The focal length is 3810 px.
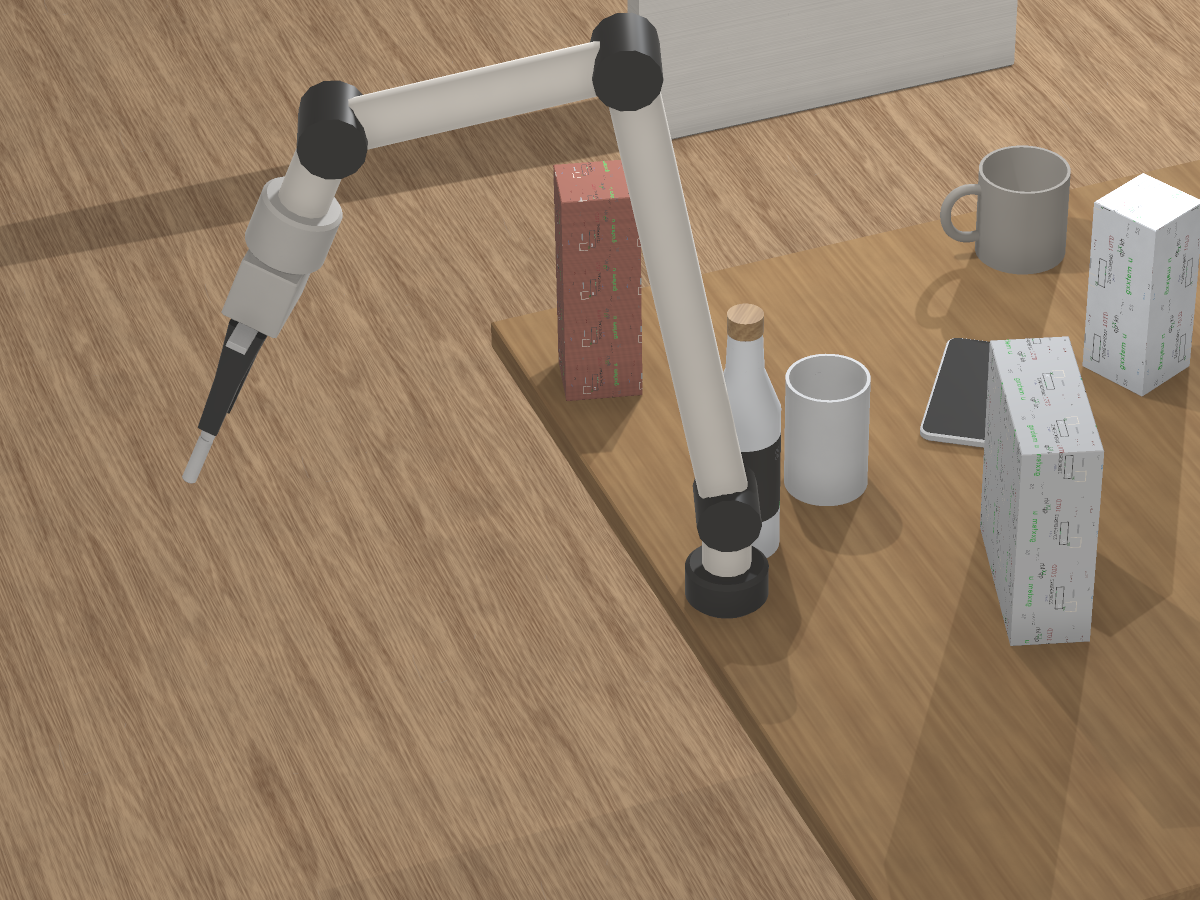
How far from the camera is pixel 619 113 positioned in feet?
9.38

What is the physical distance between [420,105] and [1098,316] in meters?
0.80

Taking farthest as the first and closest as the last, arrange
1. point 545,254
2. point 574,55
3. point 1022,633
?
point 545,254
point 1022,633
point 574,55

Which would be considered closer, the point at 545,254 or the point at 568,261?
the point at 568,261

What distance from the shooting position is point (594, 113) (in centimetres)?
504.0

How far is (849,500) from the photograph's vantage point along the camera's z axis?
3253 millimetres

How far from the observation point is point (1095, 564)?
3048 millimetres

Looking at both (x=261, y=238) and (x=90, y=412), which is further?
(x=90, y=412)

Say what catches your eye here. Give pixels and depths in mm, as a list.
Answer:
- mug (826, 429): 3203 mm

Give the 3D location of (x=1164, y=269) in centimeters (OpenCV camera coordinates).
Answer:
(49.0, -15.7, 330.8)

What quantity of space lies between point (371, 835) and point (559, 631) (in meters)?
0.38

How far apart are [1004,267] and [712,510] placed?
0.59m

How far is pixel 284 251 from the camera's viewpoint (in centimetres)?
288.4

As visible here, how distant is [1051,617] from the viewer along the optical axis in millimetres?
3077

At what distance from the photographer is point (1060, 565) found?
304.6cm

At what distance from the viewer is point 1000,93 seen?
5.07 meters

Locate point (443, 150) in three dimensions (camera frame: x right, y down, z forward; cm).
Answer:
(-20.4, -39.1, 497.0)

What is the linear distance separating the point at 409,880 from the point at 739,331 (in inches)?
38.41
